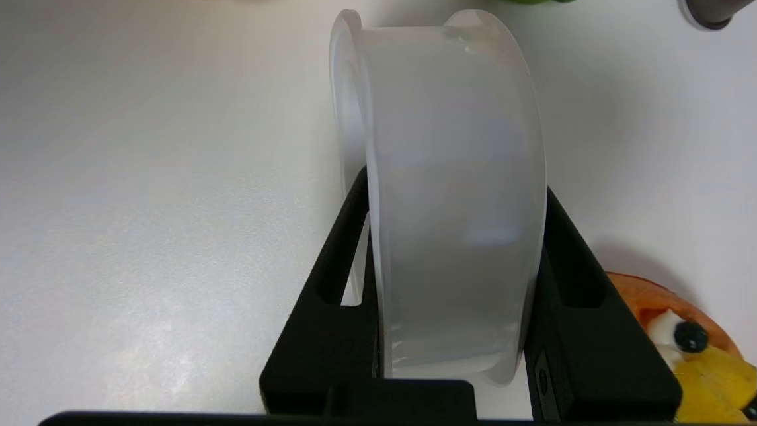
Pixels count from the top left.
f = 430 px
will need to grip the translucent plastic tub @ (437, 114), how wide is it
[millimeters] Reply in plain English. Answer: Just about 34 mm.
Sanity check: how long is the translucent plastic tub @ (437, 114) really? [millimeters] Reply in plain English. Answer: I'd put the translucent plastic tub @ (437, 114) at 78 mm.
